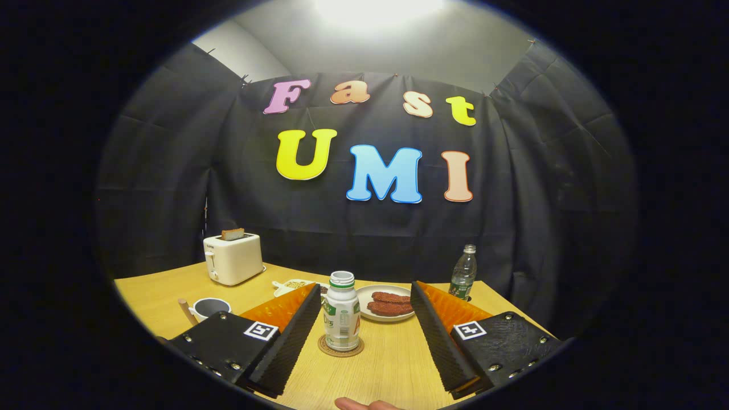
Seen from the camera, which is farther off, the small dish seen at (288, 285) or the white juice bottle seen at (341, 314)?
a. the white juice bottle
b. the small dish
b
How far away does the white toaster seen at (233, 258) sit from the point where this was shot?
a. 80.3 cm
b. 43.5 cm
b
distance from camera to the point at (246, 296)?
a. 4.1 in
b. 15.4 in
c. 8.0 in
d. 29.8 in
b
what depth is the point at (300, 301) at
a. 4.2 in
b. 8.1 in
a
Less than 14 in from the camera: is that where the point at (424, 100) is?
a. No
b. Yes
a
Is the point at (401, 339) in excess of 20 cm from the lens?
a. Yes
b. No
a
